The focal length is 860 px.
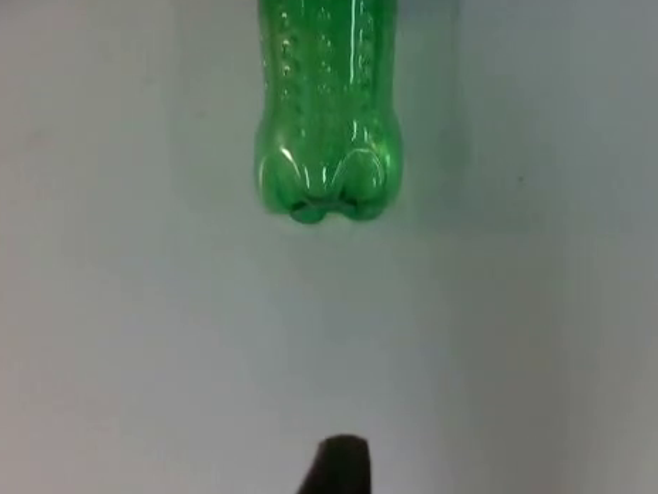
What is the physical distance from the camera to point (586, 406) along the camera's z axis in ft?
1.201

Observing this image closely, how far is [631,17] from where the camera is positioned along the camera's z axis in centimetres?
40.0

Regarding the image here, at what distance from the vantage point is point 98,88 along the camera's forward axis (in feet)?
1.370

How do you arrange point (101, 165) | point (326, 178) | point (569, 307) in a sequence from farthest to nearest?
point (101, 165) → point (569, 307) → point (326, 178)

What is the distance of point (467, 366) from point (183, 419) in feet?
0.414

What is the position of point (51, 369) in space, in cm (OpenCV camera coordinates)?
(-12.3, 5.5, 39.2)

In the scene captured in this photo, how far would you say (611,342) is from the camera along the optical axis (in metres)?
0.370

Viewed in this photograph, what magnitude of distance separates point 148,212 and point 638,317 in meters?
0.225

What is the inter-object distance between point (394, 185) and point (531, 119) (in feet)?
0.260

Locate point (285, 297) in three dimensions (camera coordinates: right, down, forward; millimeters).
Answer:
(-19, 23, 388)

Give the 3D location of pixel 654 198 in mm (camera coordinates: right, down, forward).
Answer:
(145, -22, 381)

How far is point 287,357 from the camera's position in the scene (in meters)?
0.383

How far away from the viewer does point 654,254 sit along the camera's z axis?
1.232ft

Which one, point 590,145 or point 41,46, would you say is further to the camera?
point 41,46

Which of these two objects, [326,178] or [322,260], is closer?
[326,178]

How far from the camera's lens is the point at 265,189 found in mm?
363

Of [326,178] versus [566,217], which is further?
[566,217]

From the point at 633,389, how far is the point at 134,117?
0.257 metres

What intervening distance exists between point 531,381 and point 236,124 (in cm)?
17.8

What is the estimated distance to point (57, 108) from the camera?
417mm

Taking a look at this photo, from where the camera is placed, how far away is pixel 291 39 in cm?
35.6

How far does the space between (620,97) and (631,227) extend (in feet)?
0.201

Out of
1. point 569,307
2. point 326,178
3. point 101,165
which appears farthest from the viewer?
point 101,165
